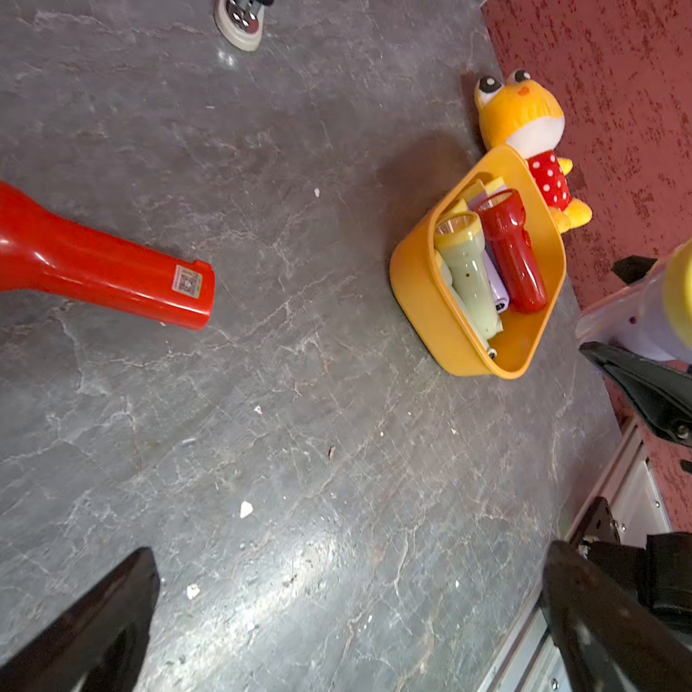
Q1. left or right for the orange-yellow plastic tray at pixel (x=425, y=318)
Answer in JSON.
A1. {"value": "right"}

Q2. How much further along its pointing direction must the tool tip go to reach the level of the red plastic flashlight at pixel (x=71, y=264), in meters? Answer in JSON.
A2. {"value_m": 0.121}

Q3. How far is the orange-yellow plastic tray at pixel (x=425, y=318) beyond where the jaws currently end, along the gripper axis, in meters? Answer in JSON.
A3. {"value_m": 0.257}

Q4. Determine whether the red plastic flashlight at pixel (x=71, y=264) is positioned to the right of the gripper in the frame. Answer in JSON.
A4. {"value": false}

